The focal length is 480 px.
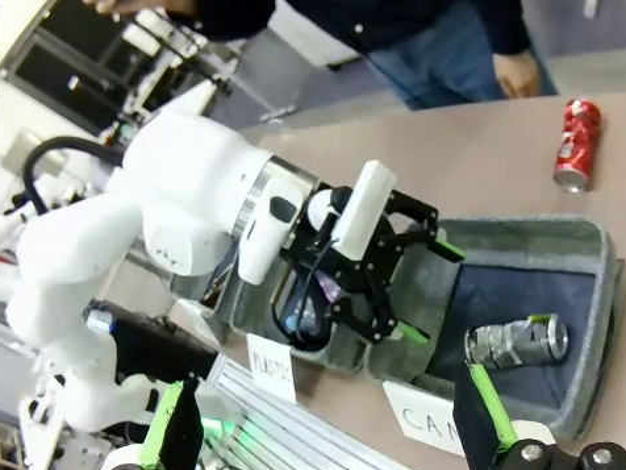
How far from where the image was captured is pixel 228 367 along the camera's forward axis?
121.6 cm

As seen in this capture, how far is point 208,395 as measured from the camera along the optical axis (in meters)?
1.162

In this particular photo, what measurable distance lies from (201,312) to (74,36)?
6.762 meters

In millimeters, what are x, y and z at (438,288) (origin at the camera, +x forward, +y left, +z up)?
(651, -176, -74)

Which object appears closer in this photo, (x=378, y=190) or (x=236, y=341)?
(x=378, y=190)

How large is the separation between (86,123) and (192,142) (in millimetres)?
6806

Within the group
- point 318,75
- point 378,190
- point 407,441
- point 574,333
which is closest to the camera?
point 378,190

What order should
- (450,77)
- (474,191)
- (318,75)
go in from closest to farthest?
(474,191), (450,77), (318,75)

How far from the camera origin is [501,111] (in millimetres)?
756

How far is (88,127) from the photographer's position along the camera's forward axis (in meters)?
6.283

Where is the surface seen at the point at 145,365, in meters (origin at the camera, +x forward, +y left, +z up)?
(2.139, 0.806, -0.615)

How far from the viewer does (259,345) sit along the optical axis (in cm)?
78.4

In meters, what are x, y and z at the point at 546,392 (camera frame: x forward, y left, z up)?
(0.477, -0.266, -0.175)

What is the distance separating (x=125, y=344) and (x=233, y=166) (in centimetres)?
192.4

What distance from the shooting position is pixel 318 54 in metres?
3.400

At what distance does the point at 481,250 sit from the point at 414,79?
550 mm

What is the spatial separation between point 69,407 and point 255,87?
388.2 centimetres

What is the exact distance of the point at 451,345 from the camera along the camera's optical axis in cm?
60.9

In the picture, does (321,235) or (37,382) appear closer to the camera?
(321,235)

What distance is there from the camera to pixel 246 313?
89.6 cm

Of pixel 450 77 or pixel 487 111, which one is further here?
pixel 450 77

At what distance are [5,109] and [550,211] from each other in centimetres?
685.3

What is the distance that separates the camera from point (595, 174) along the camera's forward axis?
0.568 metres
